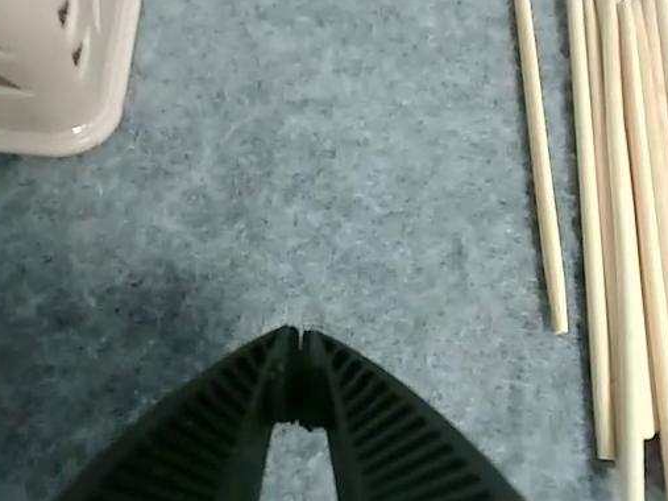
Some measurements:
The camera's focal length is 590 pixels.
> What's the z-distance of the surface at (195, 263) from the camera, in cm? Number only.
17.0
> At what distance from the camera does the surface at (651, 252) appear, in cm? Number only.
18.8
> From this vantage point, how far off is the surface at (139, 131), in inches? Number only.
7.2
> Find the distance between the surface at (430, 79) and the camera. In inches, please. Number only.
8.2
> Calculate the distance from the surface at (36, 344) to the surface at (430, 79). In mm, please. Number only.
149
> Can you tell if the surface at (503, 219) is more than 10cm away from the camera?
Yes
